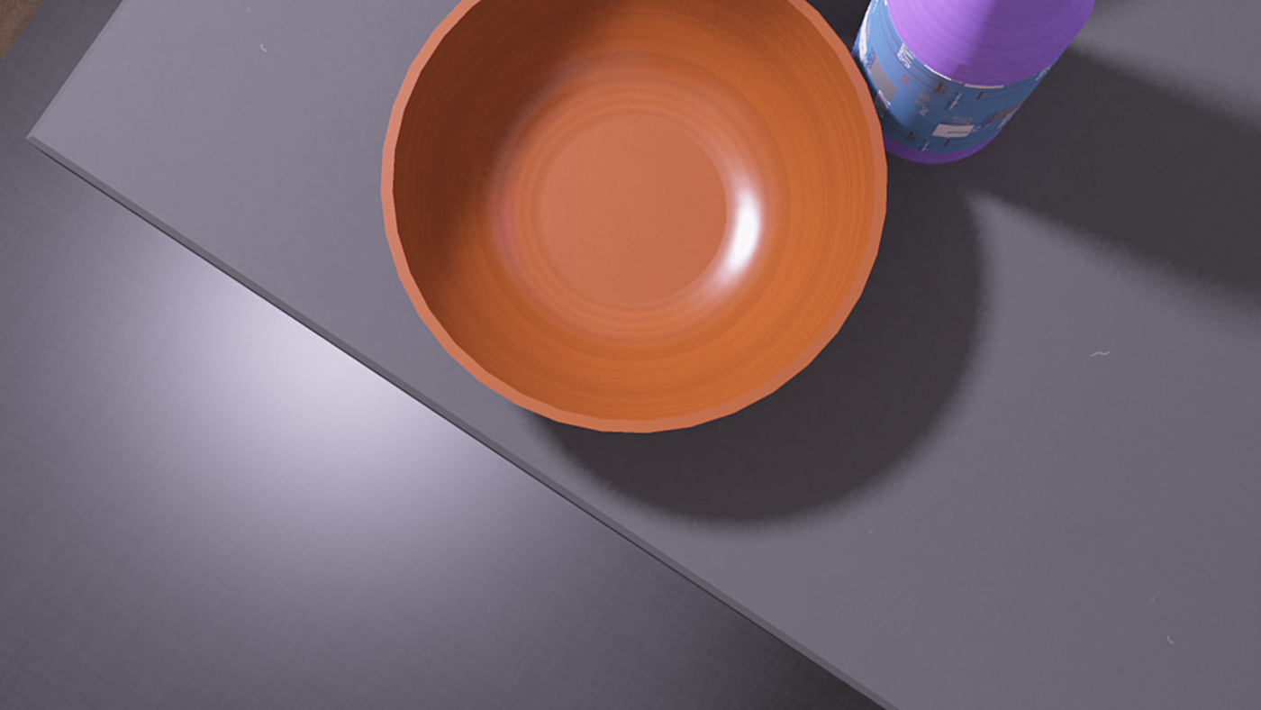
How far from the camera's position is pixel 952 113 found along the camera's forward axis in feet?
1.738

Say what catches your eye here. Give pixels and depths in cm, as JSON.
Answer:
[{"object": "bowl", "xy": [633, 201], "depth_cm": 58.6}]

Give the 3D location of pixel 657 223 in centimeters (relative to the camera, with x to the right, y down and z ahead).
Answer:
(0.8, -3.7, 58.5)

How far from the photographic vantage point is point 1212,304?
1.925 ft

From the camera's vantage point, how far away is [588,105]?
1.929 feet

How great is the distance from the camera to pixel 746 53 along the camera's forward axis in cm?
57.4

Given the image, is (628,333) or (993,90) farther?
(628,333)

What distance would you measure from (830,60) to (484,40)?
9.3 centimetres

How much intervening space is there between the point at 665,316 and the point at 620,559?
751mm

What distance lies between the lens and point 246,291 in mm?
1339

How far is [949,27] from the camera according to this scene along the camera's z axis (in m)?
0.477

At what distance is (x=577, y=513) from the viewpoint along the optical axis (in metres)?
1.323

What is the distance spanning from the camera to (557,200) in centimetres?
58.6

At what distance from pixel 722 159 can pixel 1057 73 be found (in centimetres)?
9.9

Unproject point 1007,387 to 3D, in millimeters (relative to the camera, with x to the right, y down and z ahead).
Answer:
(105, 9, 584)

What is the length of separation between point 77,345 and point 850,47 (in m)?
0.852

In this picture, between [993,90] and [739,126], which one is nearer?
[993,90]
